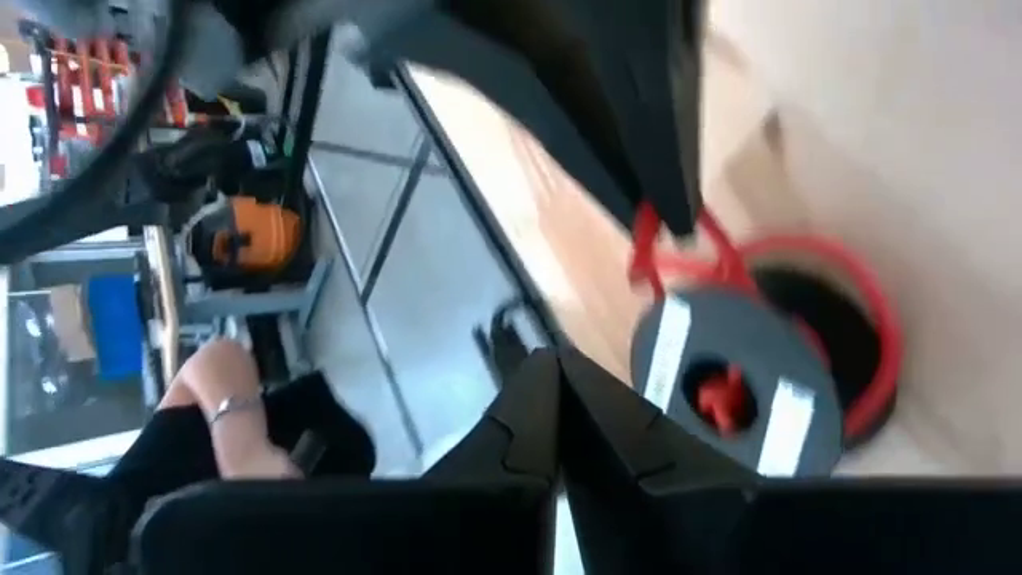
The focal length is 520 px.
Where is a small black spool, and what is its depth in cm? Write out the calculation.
Position in the image: (708, 329)
Endpoints: (645, 313), (840, 443)
Apparent size = √((840 - 645)² + (443 - 313)²) = 234 px
Real size ≈ 6.3 cm
Distance = focal length · real size / apparent size = 520 · 6.3 / 234 = 14.0 cm
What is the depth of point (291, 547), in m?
0.035
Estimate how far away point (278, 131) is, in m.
0.568
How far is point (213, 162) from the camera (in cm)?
53.4
